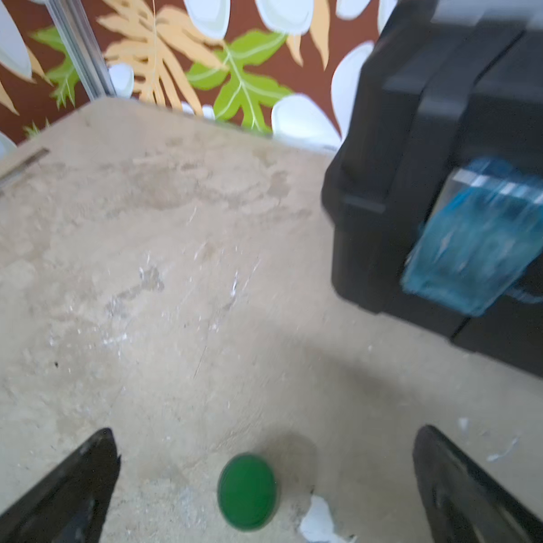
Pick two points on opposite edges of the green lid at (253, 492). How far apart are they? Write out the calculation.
Real size ≈ 3.2 cm
Opposite edges: (217, 492), (277, 492)
Size in pixels = 277 − 217 = 60 px
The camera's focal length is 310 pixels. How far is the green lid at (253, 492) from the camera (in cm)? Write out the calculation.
Depth = focal length × real size / size in pixels = 310 × 3.2 / 60 = 16.5 cm
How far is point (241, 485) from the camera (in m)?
0.162
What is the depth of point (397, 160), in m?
0.147
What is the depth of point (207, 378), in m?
0.233
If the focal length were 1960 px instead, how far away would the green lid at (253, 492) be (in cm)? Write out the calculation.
Depth = focal length × real size / size in pixels = 1960 × 3.2 / 60 = 104.5 cm
